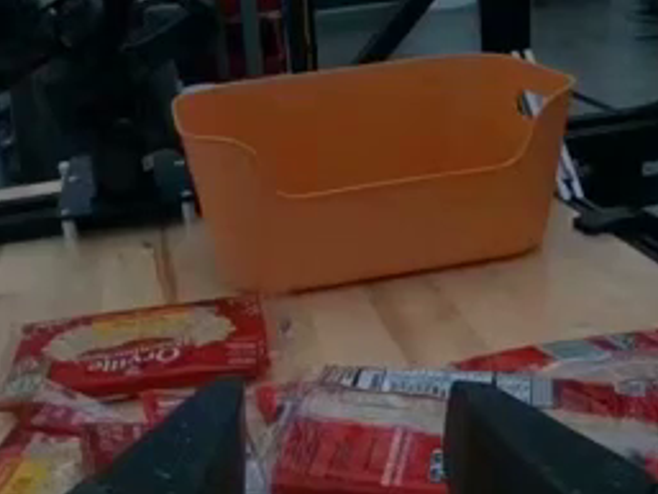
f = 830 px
Give the depth of the spot at pixel column 308, row 336 relative to the camera. (Unit: centimeters) Roughly is fine.
approx. 52cm
Please report the distance between the lens and the spot at pixel column 451, row 124. (Unit: centimeters) Roughly is fine.
approx. 71cm
The spot at pixel column 308, row 336 is how far from the spot at pixel column 29, row 39 (centimeters)? Roughly is fine.
approx. 27cm
What's the distance from my viewpoint to the spot at pixel column 116, row 103 (centimeters)? Roughly is fine.
approx. 71cm
Ranking the spot at pixel column 270, row 226 and the spot at pixel column 613, row 426 by distance from the camera, which comes out farther?
the spot at pixel column 270, row 226
What's the distance to the spot at pixel column 451, row 339 from the camera position (centimeters)? Roughly is fine.
approx. 50cm
Would the spot at pixel column 29, row 39 be more than 40cm from the camera in this shot?
yes
Please give distance of the spot at pixel column 116, row 103 from the spot at pixel column 613, row 426. (Unit: centimeters) Roughly is fine.
approx. 51cm
